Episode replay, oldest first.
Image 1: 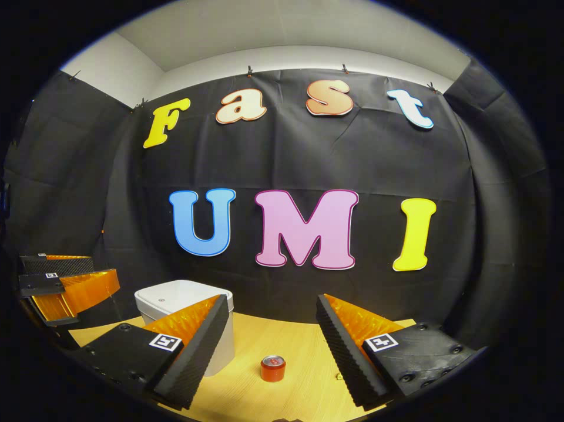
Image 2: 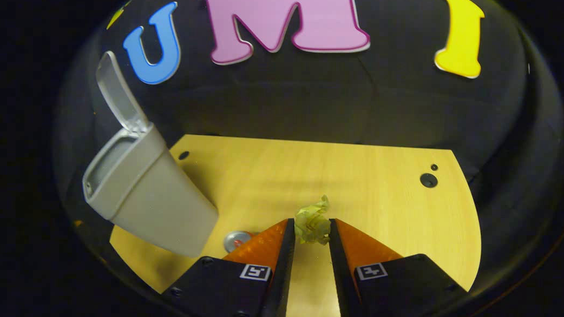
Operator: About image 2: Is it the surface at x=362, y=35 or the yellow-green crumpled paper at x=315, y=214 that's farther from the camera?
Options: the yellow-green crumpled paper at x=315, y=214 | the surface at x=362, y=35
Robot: the surface at x=362, y=35
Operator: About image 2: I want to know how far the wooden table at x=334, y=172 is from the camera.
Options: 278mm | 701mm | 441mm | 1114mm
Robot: 441mm
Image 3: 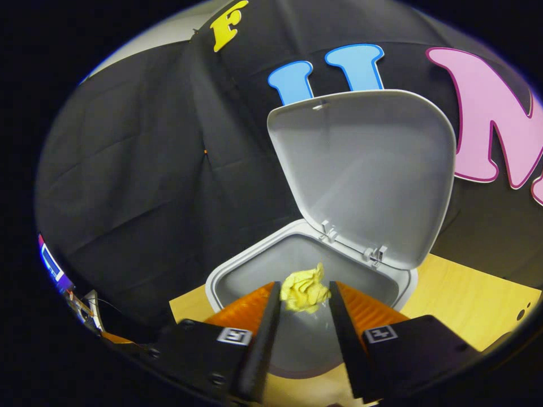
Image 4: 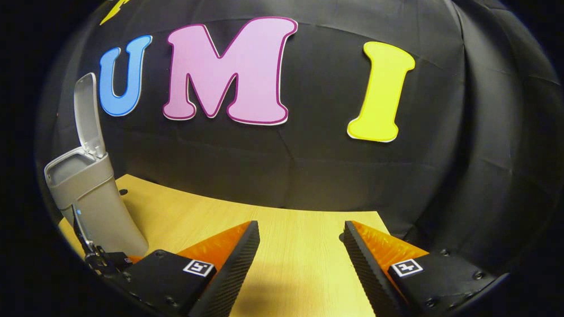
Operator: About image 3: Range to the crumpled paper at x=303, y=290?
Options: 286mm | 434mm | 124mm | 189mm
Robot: 124mm
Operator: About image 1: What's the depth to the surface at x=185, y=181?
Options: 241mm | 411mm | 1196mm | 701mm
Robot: 701mm
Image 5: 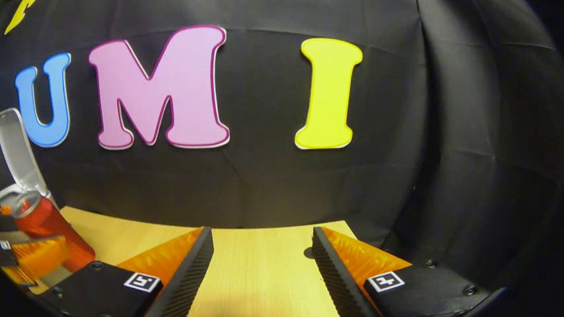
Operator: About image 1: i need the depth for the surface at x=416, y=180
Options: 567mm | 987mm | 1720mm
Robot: 567mm
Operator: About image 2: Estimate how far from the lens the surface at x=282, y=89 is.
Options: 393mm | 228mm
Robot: 393mm
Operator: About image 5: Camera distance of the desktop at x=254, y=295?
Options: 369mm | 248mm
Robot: 369mm
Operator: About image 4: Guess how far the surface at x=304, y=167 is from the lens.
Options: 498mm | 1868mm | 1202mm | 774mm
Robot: 498mm
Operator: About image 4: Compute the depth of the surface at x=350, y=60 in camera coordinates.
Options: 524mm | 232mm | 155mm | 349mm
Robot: 349mm
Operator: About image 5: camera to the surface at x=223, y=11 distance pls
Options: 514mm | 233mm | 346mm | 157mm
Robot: 346mm
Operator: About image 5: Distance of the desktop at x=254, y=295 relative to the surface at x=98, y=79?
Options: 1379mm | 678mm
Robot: 678mm
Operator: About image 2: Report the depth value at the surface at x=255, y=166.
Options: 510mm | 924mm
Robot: 510mm
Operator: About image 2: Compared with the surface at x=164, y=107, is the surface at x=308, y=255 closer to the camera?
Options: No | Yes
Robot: Yes
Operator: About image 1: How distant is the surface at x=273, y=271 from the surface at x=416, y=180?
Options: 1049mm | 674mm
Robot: 674mm
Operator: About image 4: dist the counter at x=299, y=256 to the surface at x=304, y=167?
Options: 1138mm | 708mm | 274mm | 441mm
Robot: 274mm
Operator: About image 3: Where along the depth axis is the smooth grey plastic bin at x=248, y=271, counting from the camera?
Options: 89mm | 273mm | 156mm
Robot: 273mm
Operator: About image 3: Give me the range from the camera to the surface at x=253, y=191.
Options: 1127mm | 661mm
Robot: 661mm
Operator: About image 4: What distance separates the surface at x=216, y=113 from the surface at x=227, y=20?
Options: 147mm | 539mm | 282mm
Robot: 282mm
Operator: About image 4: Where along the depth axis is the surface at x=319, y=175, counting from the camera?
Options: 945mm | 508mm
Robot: 508mm
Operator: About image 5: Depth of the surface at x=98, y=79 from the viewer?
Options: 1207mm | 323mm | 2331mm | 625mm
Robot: 323mm
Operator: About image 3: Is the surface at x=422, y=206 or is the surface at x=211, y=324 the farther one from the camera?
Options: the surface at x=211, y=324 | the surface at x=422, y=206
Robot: the surface at x=422, y=206
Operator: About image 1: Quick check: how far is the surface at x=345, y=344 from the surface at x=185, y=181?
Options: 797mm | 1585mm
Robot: 797mm
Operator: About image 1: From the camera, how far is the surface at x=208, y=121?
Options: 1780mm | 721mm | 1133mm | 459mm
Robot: 721mm
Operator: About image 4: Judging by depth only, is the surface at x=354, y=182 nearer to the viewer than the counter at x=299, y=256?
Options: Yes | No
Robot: No
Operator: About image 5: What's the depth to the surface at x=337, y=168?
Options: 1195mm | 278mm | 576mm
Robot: 576mm
